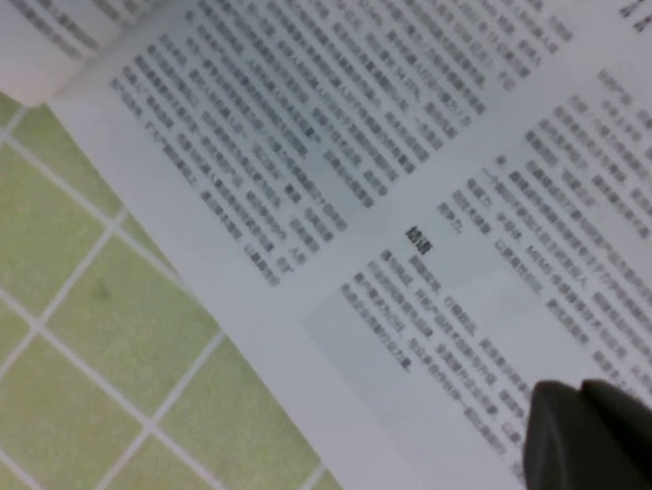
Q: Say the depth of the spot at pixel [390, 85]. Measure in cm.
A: 18.9 centimetres
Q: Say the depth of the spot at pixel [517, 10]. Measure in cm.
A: 18.6 centimetres
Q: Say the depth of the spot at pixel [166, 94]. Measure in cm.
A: 19.9 centimetres
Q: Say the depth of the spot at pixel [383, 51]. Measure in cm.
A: 19.0 centimetres
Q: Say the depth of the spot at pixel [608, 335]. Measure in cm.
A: 17.4 centimetres
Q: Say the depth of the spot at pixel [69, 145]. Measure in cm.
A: 20.3 centimetres
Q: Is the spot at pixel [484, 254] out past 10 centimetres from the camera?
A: Yes
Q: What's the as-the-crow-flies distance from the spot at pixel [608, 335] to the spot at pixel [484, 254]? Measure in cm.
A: 4.0 centimetres
